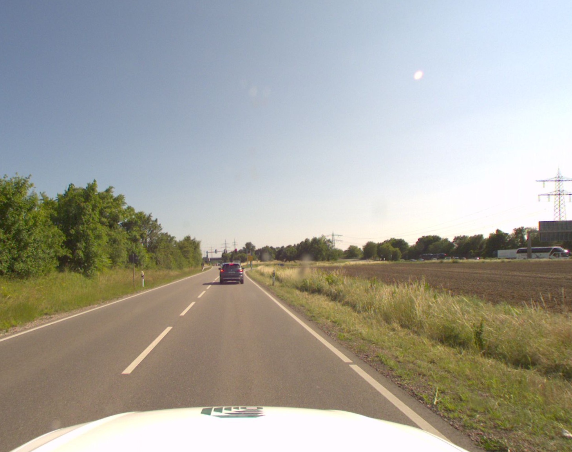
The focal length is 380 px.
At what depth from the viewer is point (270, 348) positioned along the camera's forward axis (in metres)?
6.64

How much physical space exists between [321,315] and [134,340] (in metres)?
5.55

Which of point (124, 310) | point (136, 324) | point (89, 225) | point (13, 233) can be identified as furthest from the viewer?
point (89, 225)

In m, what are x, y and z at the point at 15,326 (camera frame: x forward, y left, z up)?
(8.86, 7.16, -2.59)

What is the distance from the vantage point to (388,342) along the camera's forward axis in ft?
23.7

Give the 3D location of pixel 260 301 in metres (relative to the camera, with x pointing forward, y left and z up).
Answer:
(14.90, 1.10, -2.97)

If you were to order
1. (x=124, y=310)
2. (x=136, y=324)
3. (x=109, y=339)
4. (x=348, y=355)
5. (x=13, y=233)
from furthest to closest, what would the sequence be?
(x=13, y=233) > (x=124, y=310) > (x=136, y=324) > (x=109, y=339) > (x=348, y=355)

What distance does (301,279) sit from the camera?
911 inches

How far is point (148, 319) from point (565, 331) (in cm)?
883

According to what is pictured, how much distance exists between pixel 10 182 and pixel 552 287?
27.2m

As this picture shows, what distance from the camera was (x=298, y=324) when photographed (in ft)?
30.7

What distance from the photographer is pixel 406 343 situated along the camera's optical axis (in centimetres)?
730

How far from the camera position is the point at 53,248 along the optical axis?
18768mm

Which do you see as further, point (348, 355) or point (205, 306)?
point (205, 306)

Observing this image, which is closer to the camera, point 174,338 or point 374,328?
point 174,338

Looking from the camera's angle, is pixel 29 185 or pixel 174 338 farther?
pixel 29 185

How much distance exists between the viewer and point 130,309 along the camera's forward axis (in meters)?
12.1

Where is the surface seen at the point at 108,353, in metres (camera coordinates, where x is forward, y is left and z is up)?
(5.93, 3.04, -2.14)

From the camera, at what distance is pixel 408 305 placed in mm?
10101

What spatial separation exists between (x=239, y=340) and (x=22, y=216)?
14.5 m

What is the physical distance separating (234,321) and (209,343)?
107 inches

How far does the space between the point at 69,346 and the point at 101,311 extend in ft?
18.3

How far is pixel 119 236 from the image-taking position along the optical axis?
3144 centimetres
